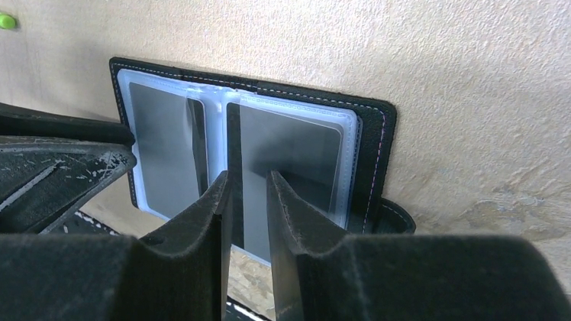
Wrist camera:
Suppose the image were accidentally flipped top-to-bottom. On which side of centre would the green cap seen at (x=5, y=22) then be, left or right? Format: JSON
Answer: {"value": "left"}
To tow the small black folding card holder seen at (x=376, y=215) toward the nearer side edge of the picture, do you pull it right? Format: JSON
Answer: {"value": "yes"}
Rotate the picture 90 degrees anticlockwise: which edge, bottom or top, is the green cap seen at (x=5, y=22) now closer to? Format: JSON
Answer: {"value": "bottom"}
